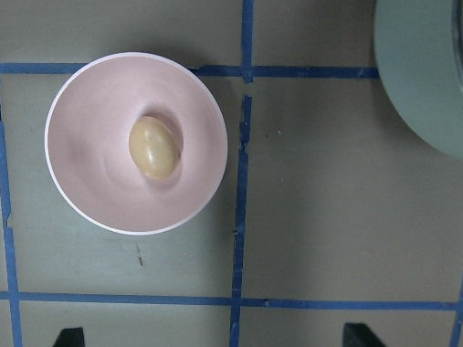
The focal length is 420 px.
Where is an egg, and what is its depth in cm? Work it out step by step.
Location: (153, 150)
Edge pixels: (133, 126), (173, 170)
Apparent size = sqrt((173 - 133)^2 + (170 - 126)^2) = 59 px
Physical size: about 4.9 cm
Distance = focal length * physical size / apparent size = 420 * 4.9 / 59 = 34.9 cm
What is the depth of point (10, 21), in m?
0.324
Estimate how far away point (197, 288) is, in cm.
38.5
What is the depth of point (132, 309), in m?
0.390
